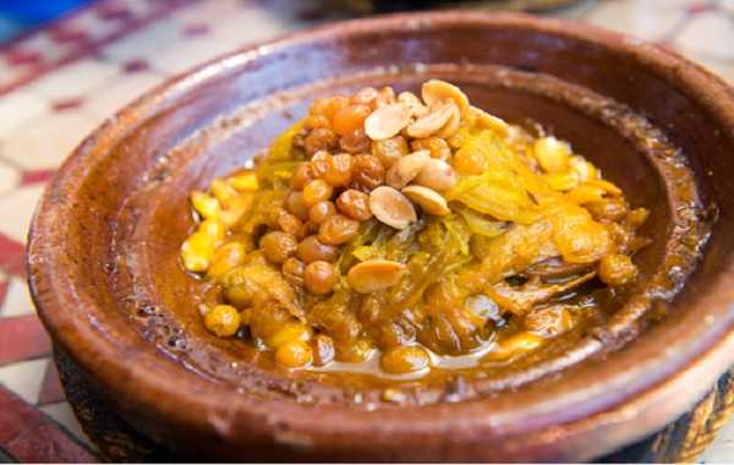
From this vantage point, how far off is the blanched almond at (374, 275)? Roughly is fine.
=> Its depth is about 40 centimeters.
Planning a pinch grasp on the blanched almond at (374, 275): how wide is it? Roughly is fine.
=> 1 centimeter, roughly.
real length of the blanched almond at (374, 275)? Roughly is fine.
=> About 2 centimeters, I think.
